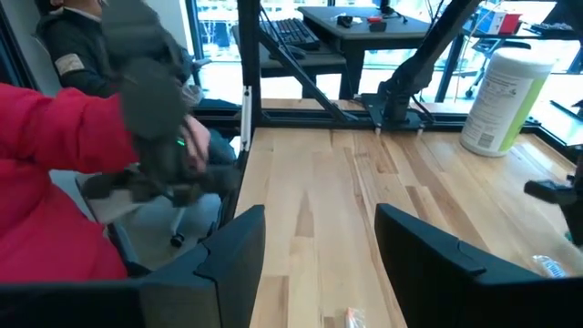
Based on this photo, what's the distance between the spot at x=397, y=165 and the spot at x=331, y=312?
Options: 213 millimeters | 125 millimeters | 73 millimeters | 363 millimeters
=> 363 millimeters
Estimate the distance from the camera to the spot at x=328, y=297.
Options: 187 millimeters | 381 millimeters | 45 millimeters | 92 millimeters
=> 381 millimeters
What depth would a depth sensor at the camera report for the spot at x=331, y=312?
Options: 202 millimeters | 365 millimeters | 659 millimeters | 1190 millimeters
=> 365 millimeters
